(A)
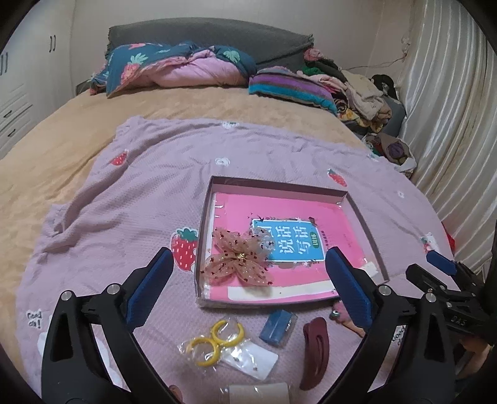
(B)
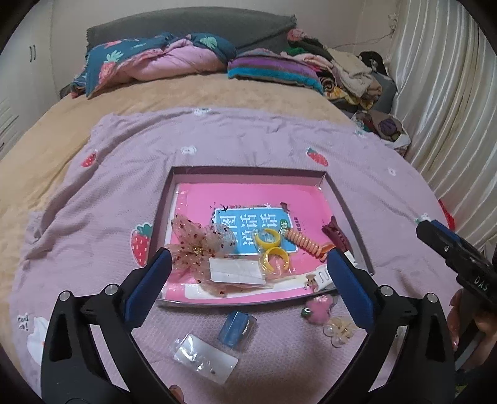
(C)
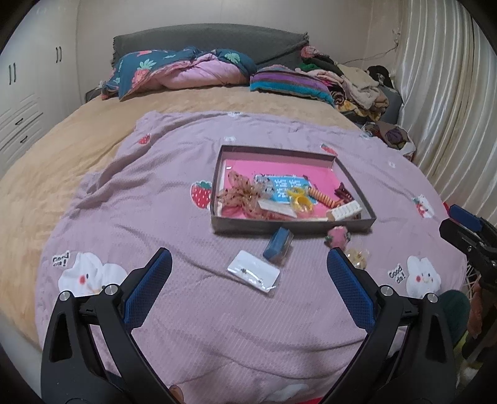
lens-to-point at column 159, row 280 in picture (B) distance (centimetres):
9.0
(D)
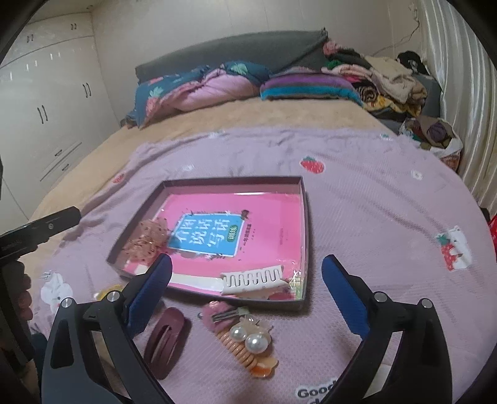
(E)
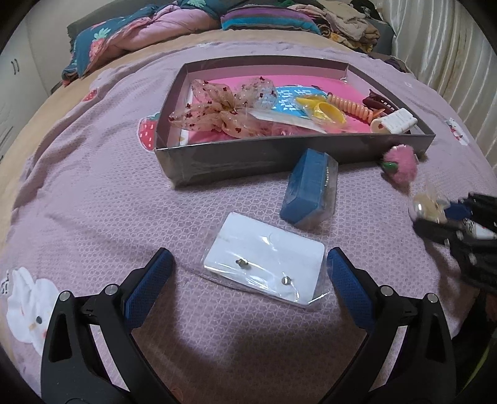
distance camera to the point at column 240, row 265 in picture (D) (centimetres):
25.5
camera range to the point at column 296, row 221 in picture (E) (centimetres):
11.9
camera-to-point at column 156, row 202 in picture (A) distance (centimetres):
30.9
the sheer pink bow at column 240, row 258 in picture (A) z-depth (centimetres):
25.0
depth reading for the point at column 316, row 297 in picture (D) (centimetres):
20.1
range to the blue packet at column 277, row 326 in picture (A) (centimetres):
18.3
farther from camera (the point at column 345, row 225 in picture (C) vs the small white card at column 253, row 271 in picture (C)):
point at column 345, row 225 in picture (C)
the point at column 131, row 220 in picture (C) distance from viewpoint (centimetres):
29.0
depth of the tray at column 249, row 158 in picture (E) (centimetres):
13.0
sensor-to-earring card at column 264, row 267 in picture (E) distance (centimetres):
10.0
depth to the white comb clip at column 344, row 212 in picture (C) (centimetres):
30.8
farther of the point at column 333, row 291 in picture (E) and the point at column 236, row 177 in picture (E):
point at column 236, row 177 in picture (E)
